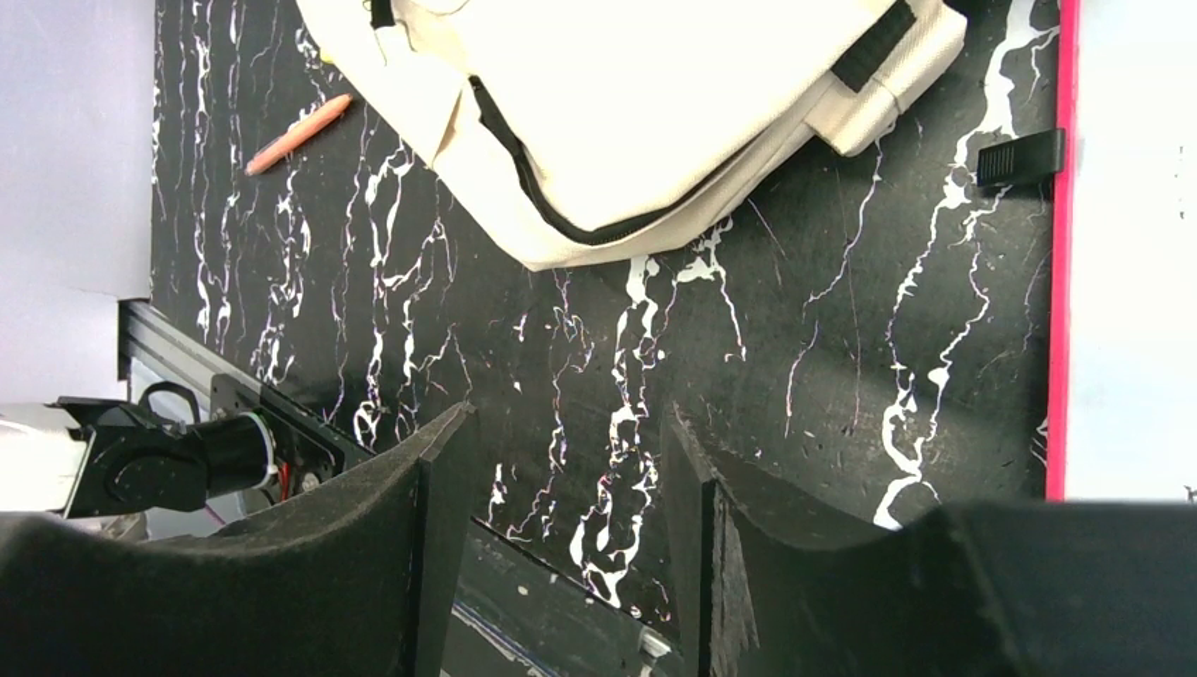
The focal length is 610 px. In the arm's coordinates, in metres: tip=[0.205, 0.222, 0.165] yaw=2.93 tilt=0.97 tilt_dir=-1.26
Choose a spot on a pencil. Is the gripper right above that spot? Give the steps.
Pencil: at (314, 123)
Where the gripper would land: (778, 361)
Error right in the image ~ -0.333 m
Error up in the image ~ 0.154 m
Image right, in the arm's axes = (cos(yaw), sin(yaw)) = (cos(2.93), sin(2.93)) = (-0.978, 0.210)
Image up, in the arm's axes = (-sin(yaw), cos(yaw)) = (-0.210, -0.978)
Move = error right * image right + error up * image up = -0.333 * (-0.978, 0.210) + 0.154 * (-0.210, -0.978) = (0.293, -0.221) m
New position = tip + move = (0.205, 0.222) + (0.293, -0.221) = (0.498, 0.001) m
Distance to move = sqrt(0.293**2 + (-0.221)**2) = 0.367 m
Lined up (within 0.02 m)? 0.367 >= 0.02, so no
